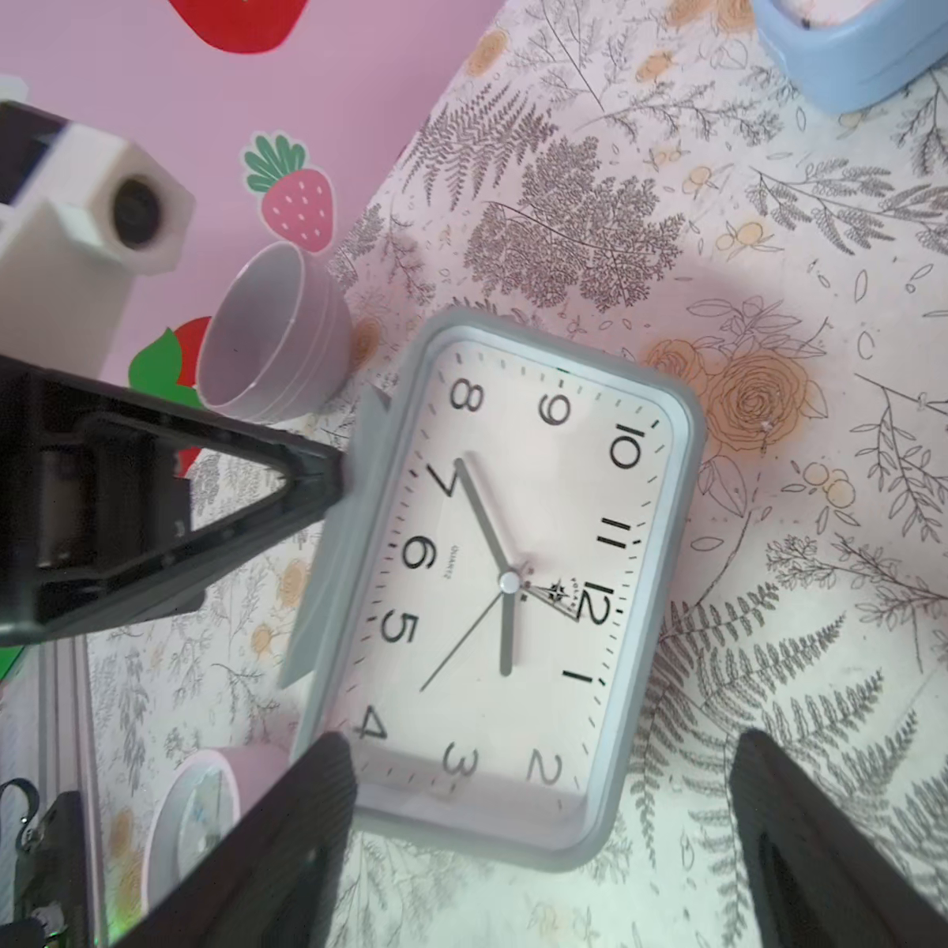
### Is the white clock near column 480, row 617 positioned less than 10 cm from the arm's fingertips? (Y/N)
Y.

